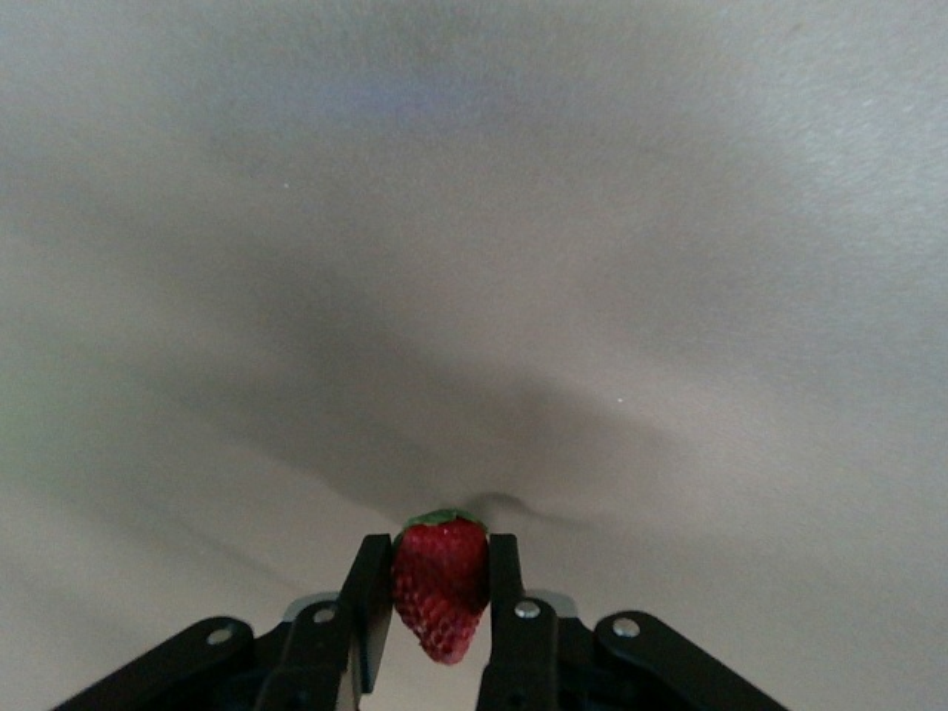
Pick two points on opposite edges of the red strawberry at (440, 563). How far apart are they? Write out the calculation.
Actual size ≈ 3.8 cm
Edges: (440, 510), (440, 662)
Size in pixels = 662 − 510 = 152 px
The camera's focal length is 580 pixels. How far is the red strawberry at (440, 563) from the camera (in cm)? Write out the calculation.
Distance from the camera = focal length × actual size / size in pixels = 580 × 3.8 / 152 = 14.5 cm
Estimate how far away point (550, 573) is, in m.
0.18
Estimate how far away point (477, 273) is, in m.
0.15
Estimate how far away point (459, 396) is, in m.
0.17
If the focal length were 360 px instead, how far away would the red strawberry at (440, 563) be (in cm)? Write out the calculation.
Distance from the camera = focal length × actual size / size in pixels = 360 × 3.8 / 152 = 9.0 cm
